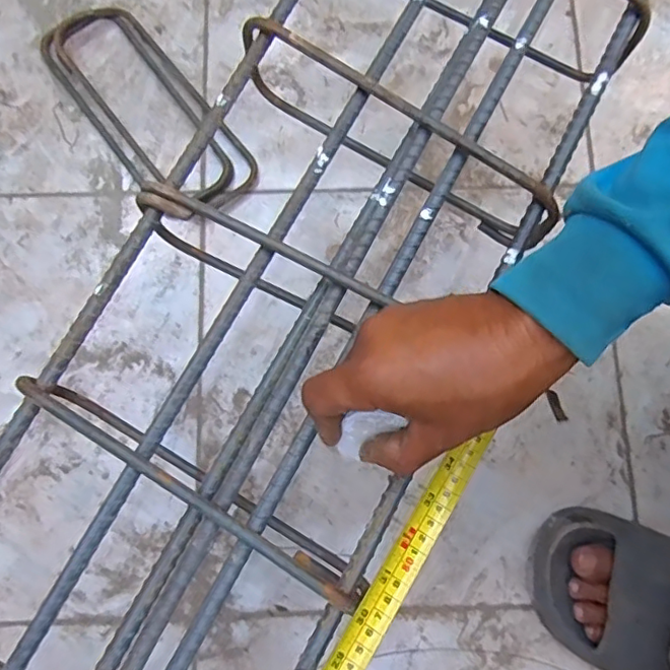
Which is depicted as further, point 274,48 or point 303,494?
point 274,48

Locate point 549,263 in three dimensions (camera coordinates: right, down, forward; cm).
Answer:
(10.0, -3.3, 27.1)

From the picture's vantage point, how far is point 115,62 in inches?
24.42

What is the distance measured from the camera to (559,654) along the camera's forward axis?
1.672 feet

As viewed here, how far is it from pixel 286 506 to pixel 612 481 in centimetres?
30.3

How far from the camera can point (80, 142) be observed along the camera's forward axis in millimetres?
601

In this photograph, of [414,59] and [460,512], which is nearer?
[460,512]

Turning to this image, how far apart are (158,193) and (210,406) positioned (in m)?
0.241

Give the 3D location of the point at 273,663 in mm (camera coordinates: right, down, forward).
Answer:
(-53, 286, 503)

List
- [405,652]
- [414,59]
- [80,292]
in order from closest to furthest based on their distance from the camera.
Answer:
[405,652] < [80,292] < [414,59]

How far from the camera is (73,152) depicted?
59.9cm

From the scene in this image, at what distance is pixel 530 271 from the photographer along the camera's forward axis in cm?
27.5

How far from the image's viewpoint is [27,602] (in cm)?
51.2

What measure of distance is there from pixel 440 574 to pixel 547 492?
0.125m

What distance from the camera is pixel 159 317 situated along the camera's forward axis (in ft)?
1.857

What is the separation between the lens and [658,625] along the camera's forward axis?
464 millimetres

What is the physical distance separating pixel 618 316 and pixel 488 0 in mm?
285

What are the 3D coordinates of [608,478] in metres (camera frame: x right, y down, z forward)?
(0.255, 0.134, 0.539)

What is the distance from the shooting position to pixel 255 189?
592 millimetres

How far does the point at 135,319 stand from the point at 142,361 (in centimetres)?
4.3

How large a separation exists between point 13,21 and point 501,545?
737mm

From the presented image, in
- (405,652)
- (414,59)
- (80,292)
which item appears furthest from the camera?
(414,59)
